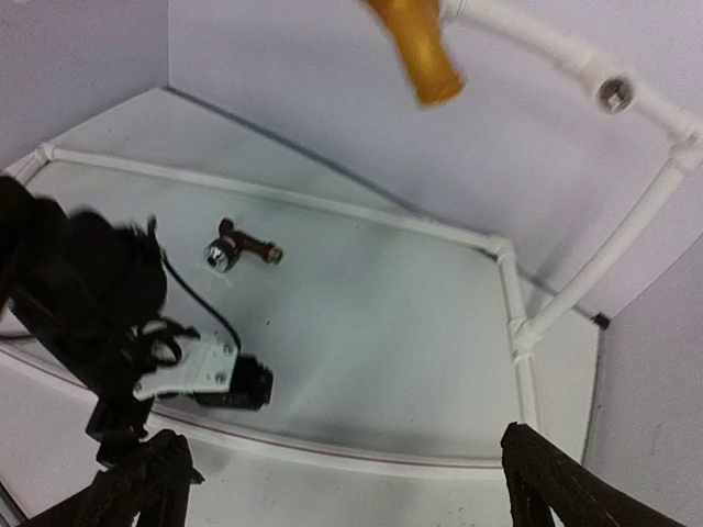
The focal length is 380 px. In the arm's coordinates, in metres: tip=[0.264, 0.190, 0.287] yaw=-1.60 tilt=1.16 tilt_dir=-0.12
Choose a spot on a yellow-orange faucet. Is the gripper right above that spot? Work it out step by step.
Yellow-orange faucet: pixel (413, 22)
Where the gripper would land: (287, 505)
Error right in the image ~ 0.010 m
Error up in the image ~ 0.121 m
Image right, in the arm's axes = (cos(yaw), sin(yaw)) = (cos(-1.60), sin(-1.60)) = (-0.029, -1.000)
Image up, in the arm's axes = (-sin(yaw), cos(yaw)) = (1.000, -0.029)
Move = error right * image right + error up * image up = 0.010 * (-0.029, -1.000) + 0.121 * (1.000, -0.029) = (0.121, -0.014) m
Goal = tip + move = (0.264, 0.190) + (0.121, -0.014) = (0.385, 0.176) m
Distance to move = sqrt(0.121**2 + (-0.014)**2) = 0.122 m
Lined up (within 0.02 m)? 0.122 >= 0.02, so no
